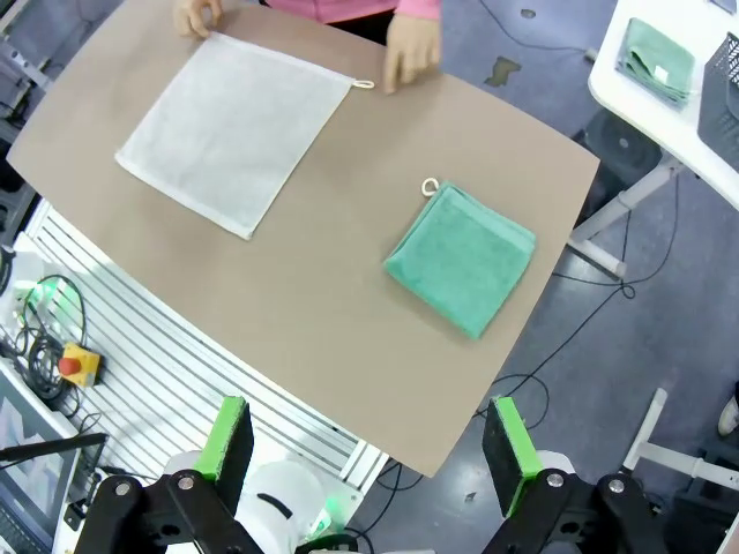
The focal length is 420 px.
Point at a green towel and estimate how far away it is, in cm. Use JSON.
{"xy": [462, 260], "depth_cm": 59.2}
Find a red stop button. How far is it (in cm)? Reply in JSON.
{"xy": [73, 364], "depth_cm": 68.0}
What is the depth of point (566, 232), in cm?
61.9
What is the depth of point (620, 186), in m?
1.154
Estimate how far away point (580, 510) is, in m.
0.081
